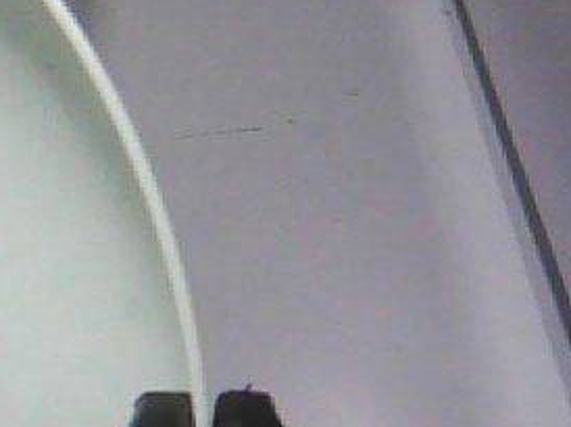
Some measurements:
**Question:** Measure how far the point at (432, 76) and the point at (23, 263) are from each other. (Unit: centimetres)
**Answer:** 179 cm

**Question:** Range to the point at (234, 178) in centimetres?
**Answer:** 175 cm

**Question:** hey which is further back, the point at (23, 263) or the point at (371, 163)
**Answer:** The point at (371, 163)

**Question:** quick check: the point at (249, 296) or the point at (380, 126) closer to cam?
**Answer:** The point at (249, 296)

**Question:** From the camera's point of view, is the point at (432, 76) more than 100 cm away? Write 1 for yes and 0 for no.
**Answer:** 1

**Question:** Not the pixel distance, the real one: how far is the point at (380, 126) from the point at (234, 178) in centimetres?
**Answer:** 27 cm

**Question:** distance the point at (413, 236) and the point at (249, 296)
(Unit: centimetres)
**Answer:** 27 cm

